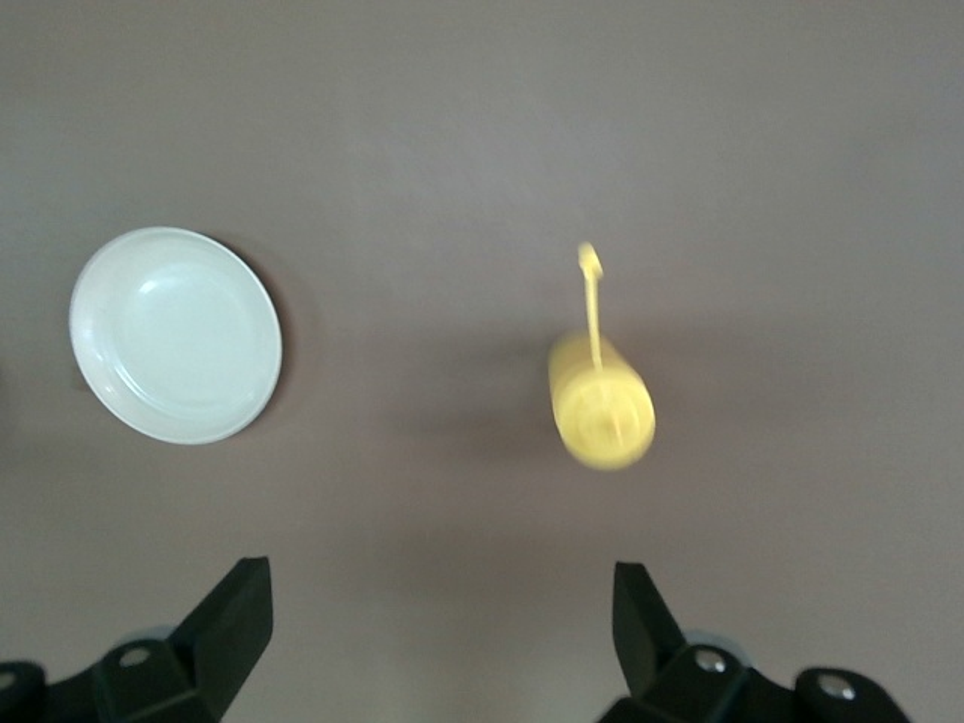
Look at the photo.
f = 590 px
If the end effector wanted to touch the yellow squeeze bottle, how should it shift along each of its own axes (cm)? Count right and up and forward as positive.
+8.6, +0.6, +19.8
